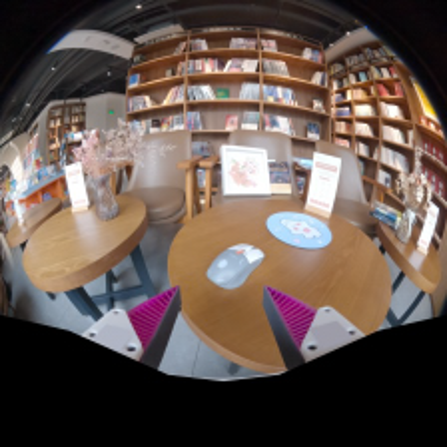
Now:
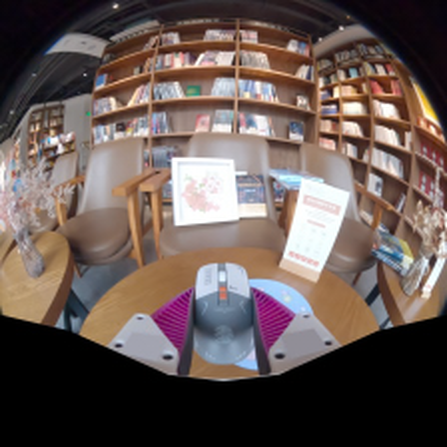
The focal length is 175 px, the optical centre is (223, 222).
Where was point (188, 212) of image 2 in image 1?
[234, 186]
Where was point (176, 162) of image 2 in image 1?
[225, 148]
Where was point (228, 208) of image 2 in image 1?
[263, 185]
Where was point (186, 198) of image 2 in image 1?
[232, 175]
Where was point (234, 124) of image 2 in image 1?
[260, 124]
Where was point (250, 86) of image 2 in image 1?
[272, 91]
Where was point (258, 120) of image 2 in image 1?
[280, 121]
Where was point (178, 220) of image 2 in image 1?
[227, 191]
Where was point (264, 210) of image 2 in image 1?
[289, 189]
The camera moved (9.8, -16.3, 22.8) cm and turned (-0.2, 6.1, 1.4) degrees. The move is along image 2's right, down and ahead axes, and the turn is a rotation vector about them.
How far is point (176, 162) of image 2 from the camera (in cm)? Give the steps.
In image 1: (225, 148)
Lens distortion: too large to triangulate
Estimated depth ~ 68.4 cm
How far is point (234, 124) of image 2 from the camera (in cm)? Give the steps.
In image 1: (260, 124)
Lens distortion: too large to triangulate
Estimated depth ~ 151.1 cm
